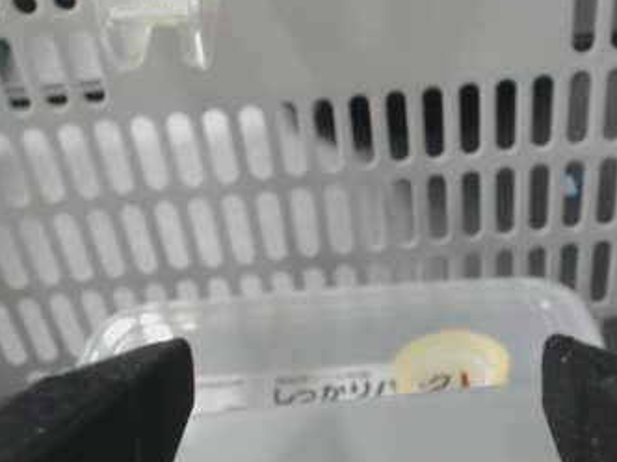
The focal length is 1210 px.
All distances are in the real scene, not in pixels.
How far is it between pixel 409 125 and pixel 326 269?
68mm

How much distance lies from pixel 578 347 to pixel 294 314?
11.73 inches

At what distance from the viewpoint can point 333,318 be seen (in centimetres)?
43.2

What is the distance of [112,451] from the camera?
0.123 m

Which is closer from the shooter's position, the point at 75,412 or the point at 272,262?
the point at 75,412

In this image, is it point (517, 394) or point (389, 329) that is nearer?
point (517, 394)

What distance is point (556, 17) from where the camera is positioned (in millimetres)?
432

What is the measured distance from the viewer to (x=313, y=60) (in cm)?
44.1

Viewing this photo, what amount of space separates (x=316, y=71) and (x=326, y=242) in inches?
2.67

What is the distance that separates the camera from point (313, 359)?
1.376 ft

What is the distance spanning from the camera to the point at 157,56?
1.449 ft

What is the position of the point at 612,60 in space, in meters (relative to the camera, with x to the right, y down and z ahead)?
(0.110, -0.062, 0.440)

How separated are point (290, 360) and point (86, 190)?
0.366 feet

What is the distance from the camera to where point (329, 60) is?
44.1 cm

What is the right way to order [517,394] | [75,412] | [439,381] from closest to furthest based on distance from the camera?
[75,412] → [517,394] → [439,381]

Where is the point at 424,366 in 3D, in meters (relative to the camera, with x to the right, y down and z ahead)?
(0.038, 0.044, 0.393)

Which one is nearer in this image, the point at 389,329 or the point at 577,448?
the point at 577,448

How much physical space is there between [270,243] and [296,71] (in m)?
0.073

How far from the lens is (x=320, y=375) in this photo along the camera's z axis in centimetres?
41.1

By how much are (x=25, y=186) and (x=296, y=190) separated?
10.6 cm

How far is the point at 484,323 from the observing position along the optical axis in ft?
1.386

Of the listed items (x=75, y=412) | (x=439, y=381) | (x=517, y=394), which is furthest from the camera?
(x=439, y=381)

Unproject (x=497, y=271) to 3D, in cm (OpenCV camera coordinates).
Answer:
(7.7, 1.7, 49.1)
